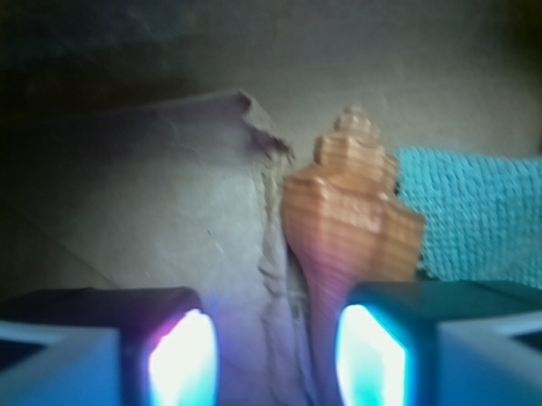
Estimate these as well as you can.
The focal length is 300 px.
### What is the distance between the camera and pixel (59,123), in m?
0.077 m.

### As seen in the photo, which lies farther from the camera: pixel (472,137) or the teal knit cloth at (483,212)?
It would be pixel (472,137).

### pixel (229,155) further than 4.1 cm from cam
yes

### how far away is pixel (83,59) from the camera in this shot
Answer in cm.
About 7.7 cm.

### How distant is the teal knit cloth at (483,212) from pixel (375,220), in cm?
Roughly 2.7 cm.

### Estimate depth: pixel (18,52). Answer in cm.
Pixel (18,52) sits about 7.0 cm away.

